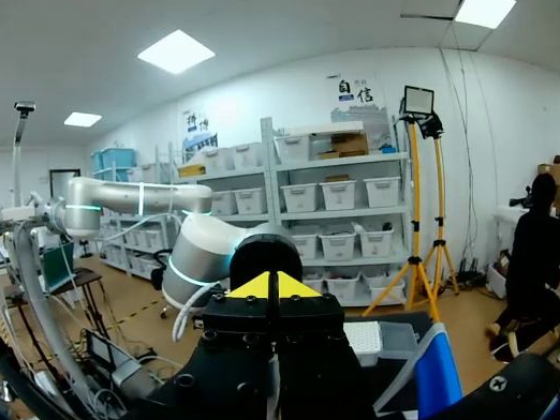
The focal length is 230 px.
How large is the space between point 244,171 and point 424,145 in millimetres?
1789

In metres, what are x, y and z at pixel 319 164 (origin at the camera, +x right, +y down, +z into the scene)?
(0.312, -0.360, 1.758)

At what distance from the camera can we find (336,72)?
206.8cm

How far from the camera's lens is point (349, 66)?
201.1 centimetres

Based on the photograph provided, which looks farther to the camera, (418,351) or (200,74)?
(200,74)

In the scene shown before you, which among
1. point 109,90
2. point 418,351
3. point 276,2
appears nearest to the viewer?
point 418,351

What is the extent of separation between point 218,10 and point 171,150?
152.8cm

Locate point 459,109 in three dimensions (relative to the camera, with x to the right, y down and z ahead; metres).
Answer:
(1.940, -1.016, 1.670)

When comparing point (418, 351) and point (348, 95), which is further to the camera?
point (348, 95)

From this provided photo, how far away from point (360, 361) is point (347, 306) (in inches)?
61.70

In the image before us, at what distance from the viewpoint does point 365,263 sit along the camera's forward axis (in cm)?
176.8

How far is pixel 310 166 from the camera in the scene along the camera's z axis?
1791mm

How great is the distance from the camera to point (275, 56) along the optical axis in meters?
2.079

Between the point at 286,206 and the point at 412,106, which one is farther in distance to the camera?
the point at 286,206

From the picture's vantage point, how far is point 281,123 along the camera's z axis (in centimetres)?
233.7

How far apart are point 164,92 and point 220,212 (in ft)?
6.508

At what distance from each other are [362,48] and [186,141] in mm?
2519

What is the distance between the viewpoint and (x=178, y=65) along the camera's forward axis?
1.908 m

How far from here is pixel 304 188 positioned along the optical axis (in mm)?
1824

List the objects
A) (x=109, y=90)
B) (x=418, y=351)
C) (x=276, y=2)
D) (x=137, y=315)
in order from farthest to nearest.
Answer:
1. (x=109, y=90)
2. (x=137, y=315)
3. (x=276, y=2)
4. (x=418, y=351)

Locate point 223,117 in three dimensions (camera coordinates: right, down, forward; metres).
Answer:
(-0.694, -1.136, 2.565)

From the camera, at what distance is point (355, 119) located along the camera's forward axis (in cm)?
208.4

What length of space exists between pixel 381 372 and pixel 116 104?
13.021ft
